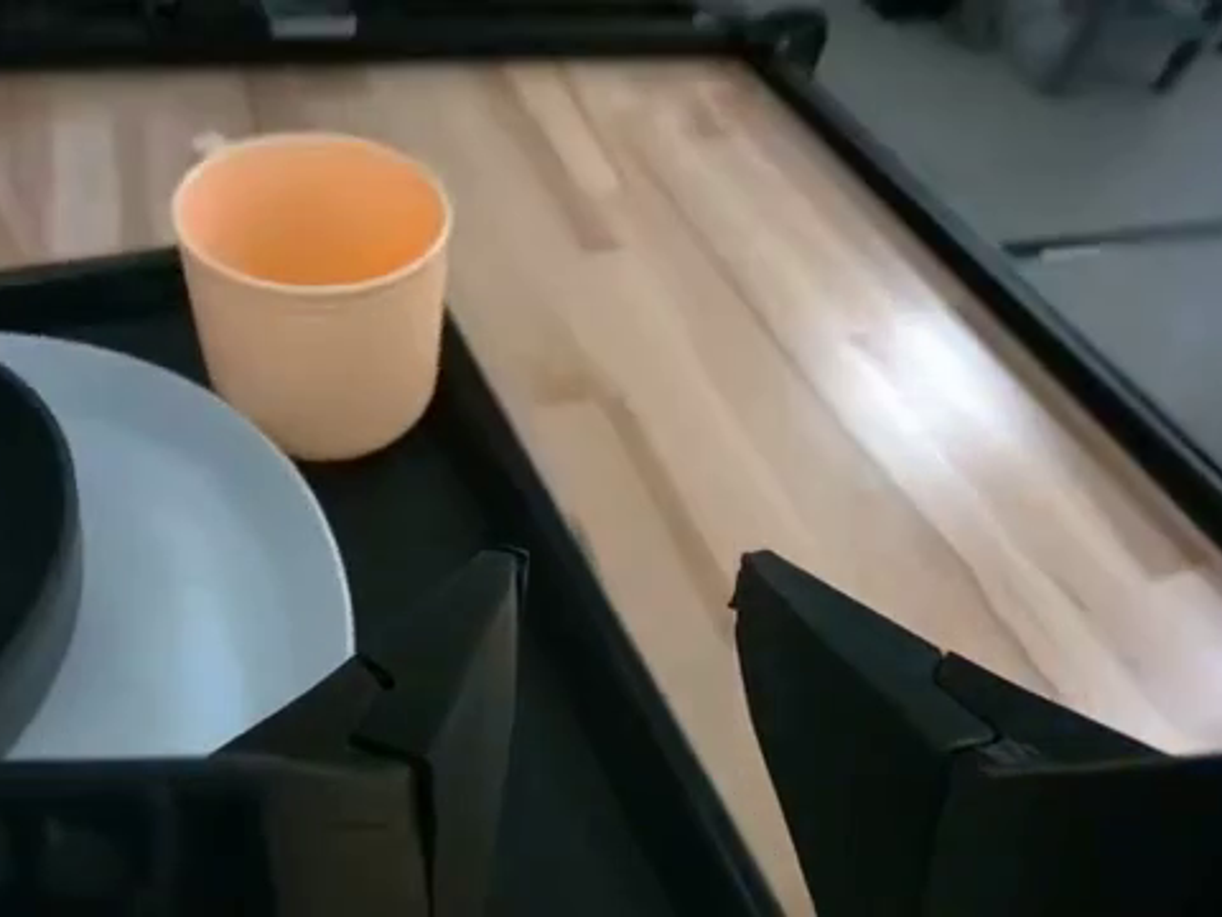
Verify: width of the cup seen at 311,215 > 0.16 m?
No.

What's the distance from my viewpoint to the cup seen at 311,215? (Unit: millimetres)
About 297 mm.

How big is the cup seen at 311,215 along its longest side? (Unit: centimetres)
About 11.3 cm.

